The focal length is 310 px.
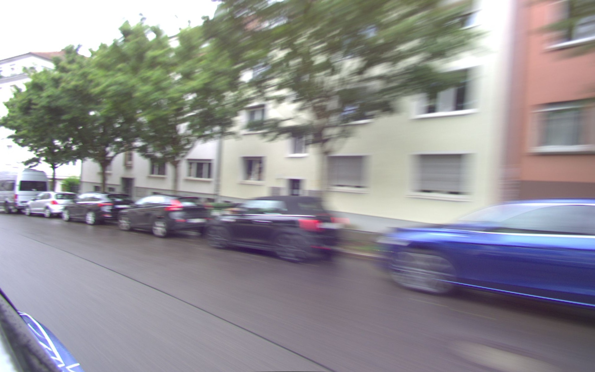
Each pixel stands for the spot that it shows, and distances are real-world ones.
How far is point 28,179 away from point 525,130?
26057 millimetres

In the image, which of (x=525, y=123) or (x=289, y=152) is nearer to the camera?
(x=525, y=123)

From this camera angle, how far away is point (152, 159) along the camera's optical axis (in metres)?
18.9

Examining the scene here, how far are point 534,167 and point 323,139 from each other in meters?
6.41

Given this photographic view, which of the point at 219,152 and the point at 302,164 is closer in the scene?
the point at 302,164

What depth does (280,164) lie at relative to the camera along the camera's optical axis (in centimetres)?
1577

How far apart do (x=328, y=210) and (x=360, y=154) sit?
612 centimetres

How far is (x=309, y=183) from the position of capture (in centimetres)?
1447

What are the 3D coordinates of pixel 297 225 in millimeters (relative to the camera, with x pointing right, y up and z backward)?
(97, -836, -6586)

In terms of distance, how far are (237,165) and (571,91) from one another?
14.7 meters

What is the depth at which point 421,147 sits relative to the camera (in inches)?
438

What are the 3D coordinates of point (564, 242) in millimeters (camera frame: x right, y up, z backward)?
(3137, -645, -3566)

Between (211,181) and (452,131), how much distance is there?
14352mm

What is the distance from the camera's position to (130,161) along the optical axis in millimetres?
24370

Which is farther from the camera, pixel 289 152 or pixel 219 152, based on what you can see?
pixel 219 152

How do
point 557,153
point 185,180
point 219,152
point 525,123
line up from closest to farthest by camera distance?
point 557,153 < point 525,123 < point 219,152 < point 185,180

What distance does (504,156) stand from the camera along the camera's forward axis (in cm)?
952

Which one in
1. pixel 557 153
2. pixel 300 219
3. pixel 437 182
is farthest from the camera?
pixel 437 182

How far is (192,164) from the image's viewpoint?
888 inches

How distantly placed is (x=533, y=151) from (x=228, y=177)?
14.6 metres

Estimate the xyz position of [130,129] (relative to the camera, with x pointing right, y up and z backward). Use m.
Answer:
(-8.65, 2.88, -16.51)

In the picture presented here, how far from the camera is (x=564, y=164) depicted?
28.0 feet

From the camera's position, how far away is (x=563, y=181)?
852 cm
